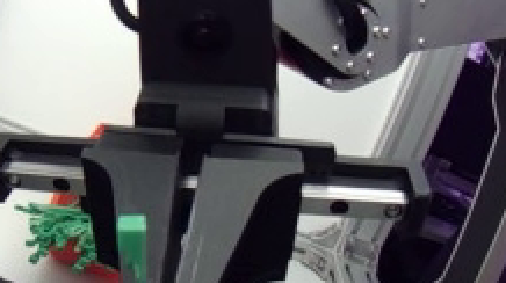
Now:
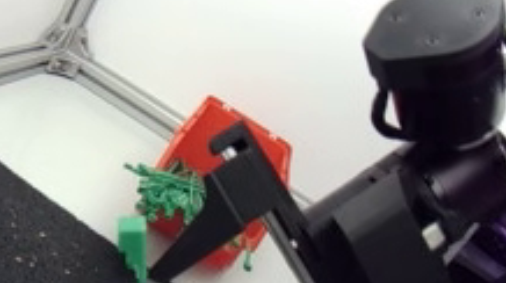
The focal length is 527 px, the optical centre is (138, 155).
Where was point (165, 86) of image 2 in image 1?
[60, 125]
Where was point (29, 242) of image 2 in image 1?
out of view
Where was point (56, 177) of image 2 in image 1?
out of view
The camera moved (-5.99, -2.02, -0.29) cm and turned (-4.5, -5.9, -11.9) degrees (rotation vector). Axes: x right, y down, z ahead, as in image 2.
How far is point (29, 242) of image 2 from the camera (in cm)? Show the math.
In image 1: out of view, so can't triangulate
Depth by eye ≈ 48.5 cm
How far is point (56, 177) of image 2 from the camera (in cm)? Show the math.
In image 1: out of view, so can't triangulate
Depth by eye ≈ 62.5 cm
